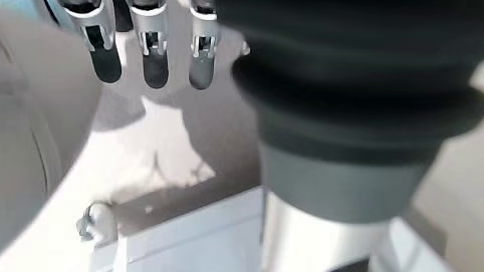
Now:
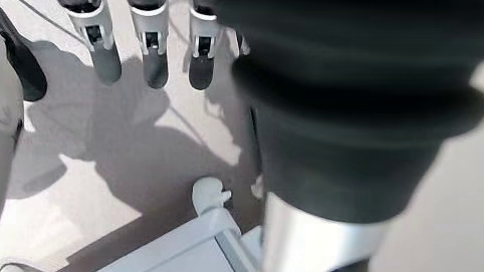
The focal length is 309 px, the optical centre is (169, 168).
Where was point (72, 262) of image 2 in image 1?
[154, 208]
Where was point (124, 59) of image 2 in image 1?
out of view
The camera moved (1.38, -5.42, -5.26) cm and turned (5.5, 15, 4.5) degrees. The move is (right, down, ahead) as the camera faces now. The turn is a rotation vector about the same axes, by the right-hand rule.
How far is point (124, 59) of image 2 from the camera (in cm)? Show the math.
Match in image 1: out of view, so can't triangulate
Depth by eye ~ 70.7 cm
